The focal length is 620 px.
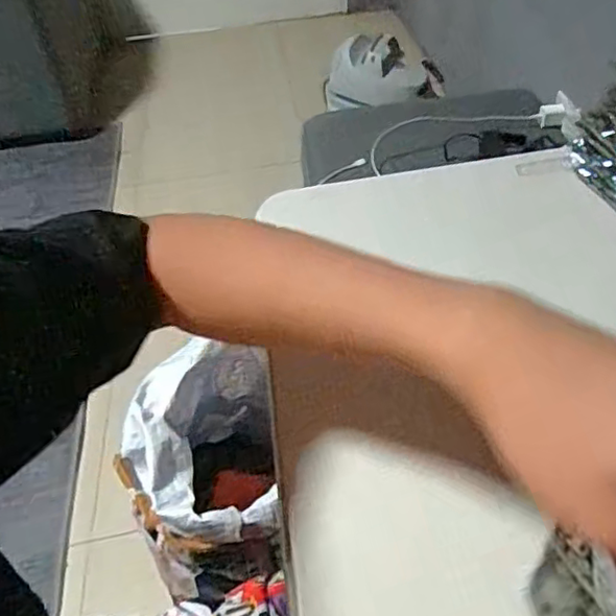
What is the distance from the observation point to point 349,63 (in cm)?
160.7

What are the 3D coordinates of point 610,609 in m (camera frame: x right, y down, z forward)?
(0.127, 0.125, 0.265)

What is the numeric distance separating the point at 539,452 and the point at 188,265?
221 millimetres

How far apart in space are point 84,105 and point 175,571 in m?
1.278

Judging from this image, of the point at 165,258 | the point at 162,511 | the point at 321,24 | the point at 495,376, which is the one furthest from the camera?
the point at 321,24

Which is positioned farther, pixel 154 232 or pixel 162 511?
pixel 162 511

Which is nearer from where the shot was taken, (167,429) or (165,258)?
(165,258)

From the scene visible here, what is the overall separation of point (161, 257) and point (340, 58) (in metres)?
1.418

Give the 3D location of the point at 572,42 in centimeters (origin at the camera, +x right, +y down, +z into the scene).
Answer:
(73.7, -74.0, 156.5)

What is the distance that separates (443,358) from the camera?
25.8 cm

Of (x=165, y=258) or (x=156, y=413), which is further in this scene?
(x=156, y=413)

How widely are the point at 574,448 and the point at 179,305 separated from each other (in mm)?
230

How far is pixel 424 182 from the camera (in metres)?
0.599

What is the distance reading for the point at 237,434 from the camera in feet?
3.808

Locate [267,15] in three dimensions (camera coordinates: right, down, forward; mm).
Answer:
(-181, -1292, 2608)

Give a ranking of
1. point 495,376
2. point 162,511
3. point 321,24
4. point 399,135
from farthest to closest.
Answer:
point 321,24 > point 399,135 > point 162,511 > point 495,376

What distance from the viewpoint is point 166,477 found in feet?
2.332

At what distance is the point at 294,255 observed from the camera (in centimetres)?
33.4

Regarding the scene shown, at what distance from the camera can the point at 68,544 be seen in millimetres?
1221

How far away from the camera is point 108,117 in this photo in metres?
1.812

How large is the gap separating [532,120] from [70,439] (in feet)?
3.565

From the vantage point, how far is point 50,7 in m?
1.470

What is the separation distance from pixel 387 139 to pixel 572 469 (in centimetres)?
103.1
